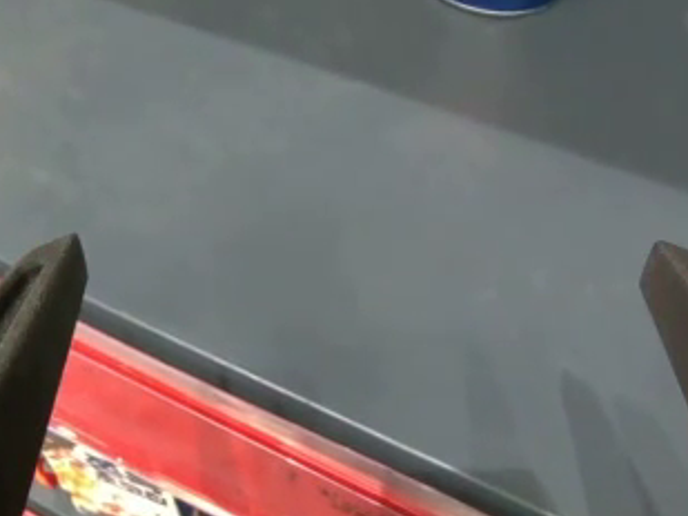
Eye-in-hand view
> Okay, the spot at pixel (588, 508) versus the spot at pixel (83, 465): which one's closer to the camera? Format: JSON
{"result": "spot at pixel (588, 508)"}
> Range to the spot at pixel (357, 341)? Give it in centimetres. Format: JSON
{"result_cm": 24.3}
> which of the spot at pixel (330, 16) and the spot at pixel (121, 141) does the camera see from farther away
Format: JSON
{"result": "spot at pixel (330, 16)"}
